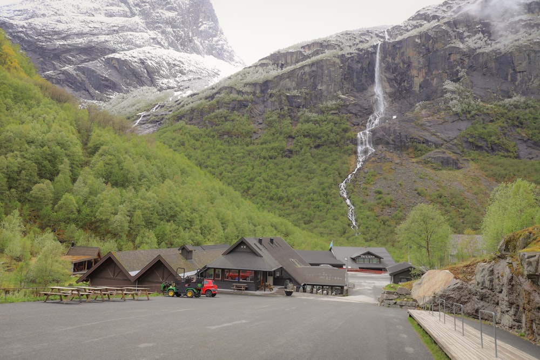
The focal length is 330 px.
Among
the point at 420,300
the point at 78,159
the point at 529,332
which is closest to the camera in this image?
the point at 529,332

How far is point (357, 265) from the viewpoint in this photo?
79.6 metres

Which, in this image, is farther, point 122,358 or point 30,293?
point 30,293

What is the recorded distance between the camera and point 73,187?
174ft

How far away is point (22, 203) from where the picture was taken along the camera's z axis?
48812mm

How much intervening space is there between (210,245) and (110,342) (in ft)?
156

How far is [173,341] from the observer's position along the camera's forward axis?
9906 millimetres

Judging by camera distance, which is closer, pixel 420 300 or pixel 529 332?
pixel 529 332

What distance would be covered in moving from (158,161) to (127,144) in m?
7.67

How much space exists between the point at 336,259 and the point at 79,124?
64.5 meters

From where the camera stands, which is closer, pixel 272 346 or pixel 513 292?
pixel 272 346

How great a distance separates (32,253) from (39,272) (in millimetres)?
16104

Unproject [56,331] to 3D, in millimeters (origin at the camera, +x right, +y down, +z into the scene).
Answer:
(-6574, 4671, 10227)

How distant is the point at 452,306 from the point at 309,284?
25.6 meters

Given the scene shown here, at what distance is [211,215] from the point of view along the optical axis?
66.4m

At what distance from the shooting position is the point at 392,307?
31.7 meters

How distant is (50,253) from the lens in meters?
26.7

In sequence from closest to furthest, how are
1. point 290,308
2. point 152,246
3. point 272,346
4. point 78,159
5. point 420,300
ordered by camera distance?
1. point 272,346
2. point 290,308
3. point 420,300
4. point 152,246
5. point 78,159

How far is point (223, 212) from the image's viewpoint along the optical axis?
7181 cm

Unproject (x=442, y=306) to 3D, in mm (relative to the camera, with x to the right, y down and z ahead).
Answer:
(11927, 8735, 22969)

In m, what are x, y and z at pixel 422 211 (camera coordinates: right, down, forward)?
(24.08, 5.05, 52.62)

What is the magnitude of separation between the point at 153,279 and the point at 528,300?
32.2 metres

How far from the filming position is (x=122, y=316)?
1420 centimetres
